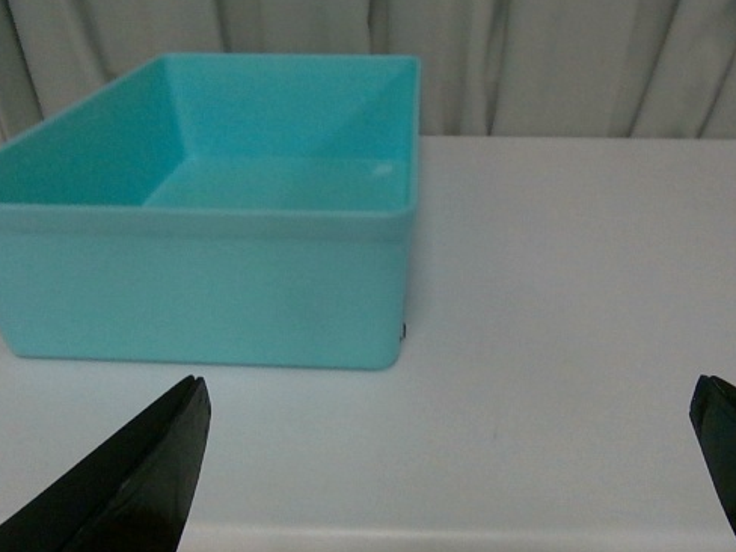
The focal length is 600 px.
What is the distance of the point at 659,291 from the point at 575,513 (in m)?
0.220

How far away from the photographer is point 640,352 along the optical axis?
0.371 meters

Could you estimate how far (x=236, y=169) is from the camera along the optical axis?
598mm

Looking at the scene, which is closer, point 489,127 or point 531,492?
point 531,492

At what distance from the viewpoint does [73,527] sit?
0.068 meters

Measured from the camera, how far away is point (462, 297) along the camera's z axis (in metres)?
0.419

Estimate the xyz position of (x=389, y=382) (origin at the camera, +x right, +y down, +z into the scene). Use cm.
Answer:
(1.3, 6.0, 34.6)

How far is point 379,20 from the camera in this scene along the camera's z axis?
0.581 meters

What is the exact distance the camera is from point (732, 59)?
579mm

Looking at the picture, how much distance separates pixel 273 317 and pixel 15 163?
0.185m

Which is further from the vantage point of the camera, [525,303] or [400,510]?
[525,303]

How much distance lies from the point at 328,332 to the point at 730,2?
1.703ft

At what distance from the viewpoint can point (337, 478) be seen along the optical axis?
0.291 metres

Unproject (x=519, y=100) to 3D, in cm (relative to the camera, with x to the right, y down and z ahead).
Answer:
(15.6, -18.1, 60.7)

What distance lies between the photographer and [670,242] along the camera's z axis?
491mm

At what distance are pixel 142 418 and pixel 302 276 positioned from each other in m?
0.218

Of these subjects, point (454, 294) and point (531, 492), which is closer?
point (531, 492)
